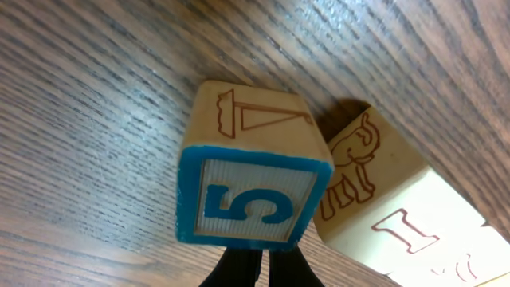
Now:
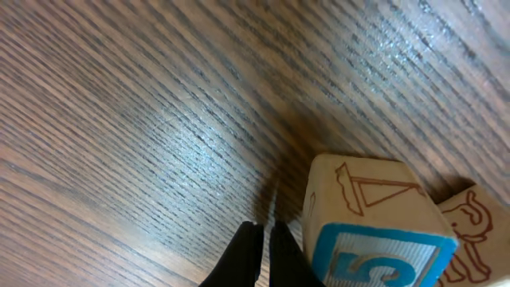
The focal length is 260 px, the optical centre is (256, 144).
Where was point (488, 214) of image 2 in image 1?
[377, 132]
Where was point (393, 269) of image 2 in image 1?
[270, 203]
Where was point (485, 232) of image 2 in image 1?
[373, 151]
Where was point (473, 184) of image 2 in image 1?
[368, 106]
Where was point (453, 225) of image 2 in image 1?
[349, 150]
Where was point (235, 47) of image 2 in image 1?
out of view
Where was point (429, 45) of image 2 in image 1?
out of view
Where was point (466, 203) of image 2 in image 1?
[361, 126]
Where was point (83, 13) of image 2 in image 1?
out of view
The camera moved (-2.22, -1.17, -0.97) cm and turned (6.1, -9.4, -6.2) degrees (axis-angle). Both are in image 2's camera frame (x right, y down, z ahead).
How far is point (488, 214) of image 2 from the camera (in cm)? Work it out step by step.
Same point in image 1: (377, 132)
Lens distortion: small
With the camera's turn undone = (377, 132) rotated by (-6.1, 9.4, 6.2) degrees = (433, 177)
Parallax in x = 433 - 488 = -55 px
Pixels from centre = 433 - 256 = 177 px
Depth = (focal length × move right - pixels from centre × move ahead) / parallax = (260 × (-2.22) - 177 × (-0.97)) / (-55) = (-577.2 - (-171.69)) / (-55) = -405.51 / (-55) = 7.4 cm
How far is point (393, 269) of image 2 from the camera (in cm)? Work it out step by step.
Same point in image 1: (270, 203)
Lens distortion: small
With the camera's turn undone = (270, 203) rotated by (-6.1, 9.4, 6.2) degrees = (306, 238)
Parallax in x = 306 - 393 = -87 px
Pixels from centre = 306 - 256 = 50 px
Depth = (focal length × move right - pixels from centre × move ahead) / parallax = (260 × (-2.22) - 50 × (-0.97)) / (-87) = (-577.2 - (-48.5)) / (-87) = -528.7 / (-87) = 6.1 cm
